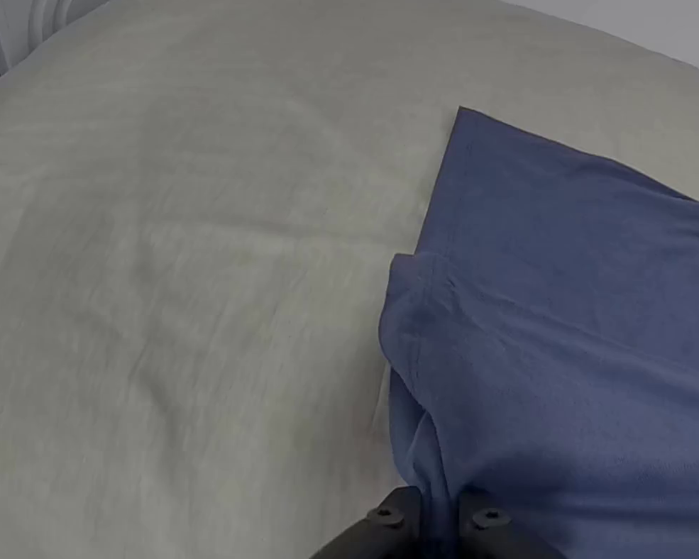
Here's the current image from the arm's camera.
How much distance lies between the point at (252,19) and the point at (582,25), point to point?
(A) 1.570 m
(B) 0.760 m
B

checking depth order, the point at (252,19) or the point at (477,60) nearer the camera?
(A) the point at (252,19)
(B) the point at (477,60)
B

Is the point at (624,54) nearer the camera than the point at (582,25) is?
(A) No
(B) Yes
B

